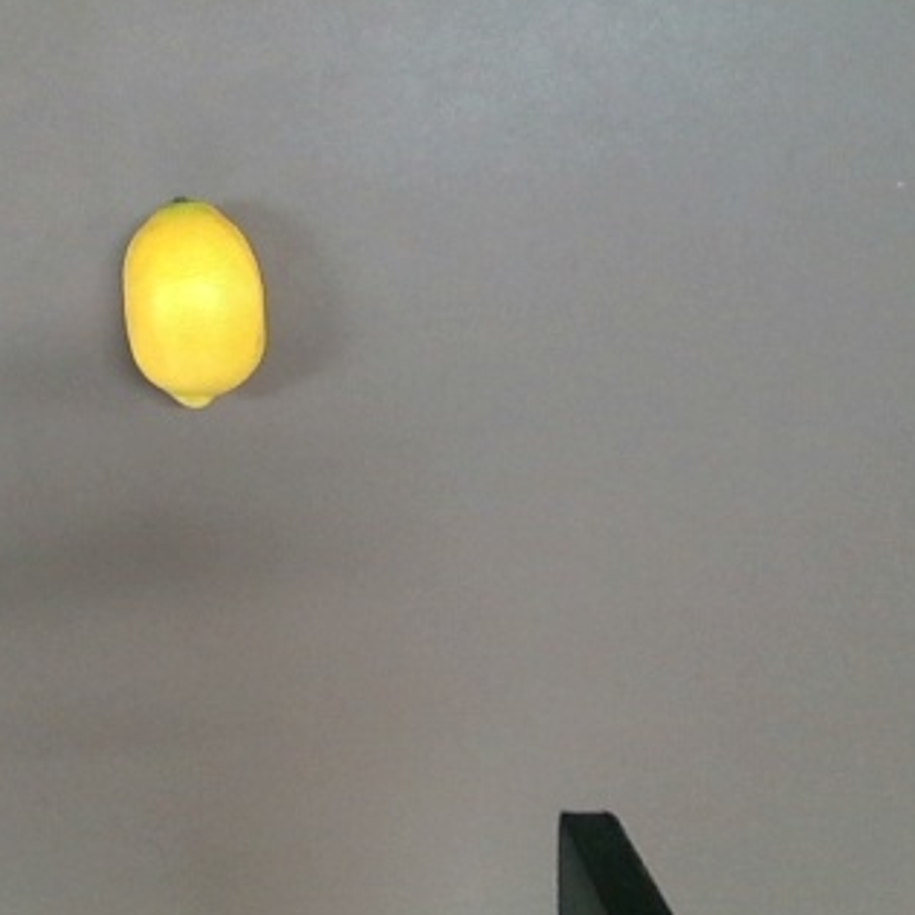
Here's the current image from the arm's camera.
the lemon at (189, 270) overall length ... 9 cm
width across the lemon at (189, 270) ... 6 cm
